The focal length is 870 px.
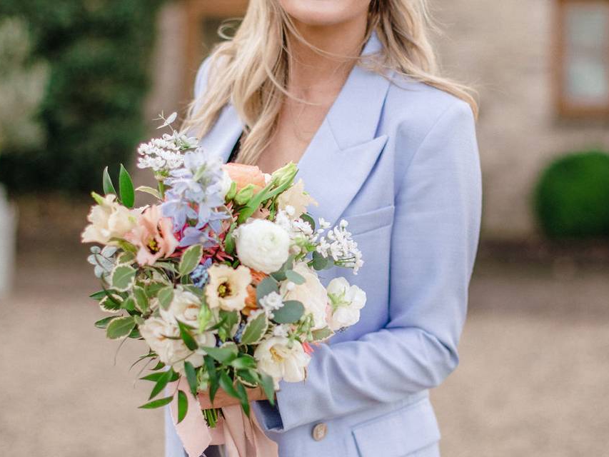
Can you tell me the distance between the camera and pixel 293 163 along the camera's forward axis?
169 cm

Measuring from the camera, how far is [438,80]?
1.93 m

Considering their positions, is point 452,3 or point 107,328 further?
point 452,3

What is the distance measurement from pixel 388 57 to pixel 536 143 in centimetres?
1045

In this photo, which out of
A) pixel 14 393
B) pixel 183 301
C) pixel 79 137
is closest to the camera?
pixel 183 301

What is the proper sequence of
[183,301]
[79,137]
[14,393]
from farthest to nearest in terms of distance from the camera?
1. [79,137]
2. [14,393]
3. [183,301]

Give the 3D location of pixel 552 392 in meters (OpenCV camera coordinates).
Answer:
(1.79, 1.19, 6.32)

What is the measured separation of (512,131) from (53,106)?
610 centimetres

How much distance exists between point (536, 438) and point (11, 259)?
23.8 ft

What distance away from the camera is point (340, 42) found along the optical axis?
2098 millimetres

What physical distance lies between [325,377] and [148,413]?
438 centimetres

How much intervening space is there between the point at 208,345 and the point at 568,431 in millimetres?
4643

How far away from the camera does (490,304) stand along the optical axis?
29.0ft

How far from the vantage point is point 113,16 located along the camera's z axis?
1060cm

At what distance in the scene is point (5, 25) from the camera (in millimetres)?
9948

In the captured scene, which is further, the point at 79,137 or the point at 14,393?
the point at 79,137

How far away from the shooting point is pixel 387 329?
186 centimetres

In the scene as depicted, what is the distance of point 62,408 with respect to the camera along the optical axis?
586 cm

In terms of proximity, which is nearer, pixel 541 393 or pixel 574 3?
pixel 541 393

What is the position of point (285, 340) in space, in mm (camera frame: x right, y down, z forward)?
(-34, 195, 1518)

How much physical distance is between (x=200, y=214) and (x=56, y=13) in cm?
968

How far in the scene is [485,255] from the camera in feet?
37.5

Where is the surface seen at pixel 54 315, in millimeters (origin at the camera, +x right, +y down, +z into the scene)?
(-2361, 820, 8220)
